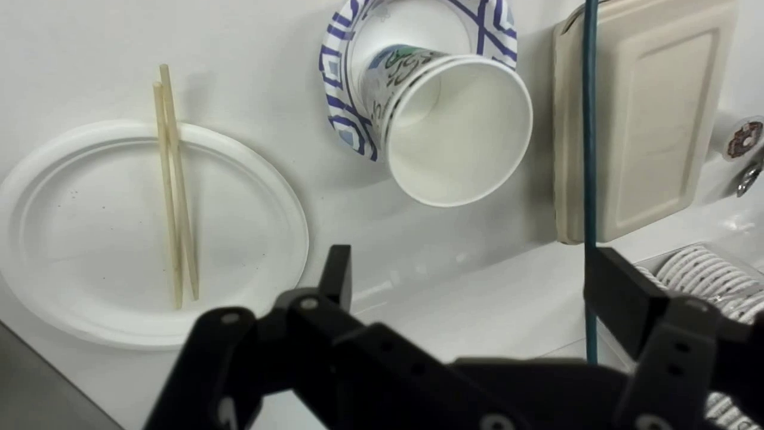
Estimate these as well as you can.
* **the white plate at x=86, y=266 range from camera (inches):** 14.0
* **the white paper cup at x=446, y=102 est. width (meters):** 0.095
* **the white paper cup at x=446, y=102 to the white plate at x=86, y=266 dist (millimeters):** 320
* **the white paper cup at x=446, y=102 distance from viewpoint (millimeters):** 346
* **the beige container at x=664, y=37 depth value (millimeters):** 316
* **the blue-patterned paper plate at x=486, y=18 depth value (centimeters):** 31.7
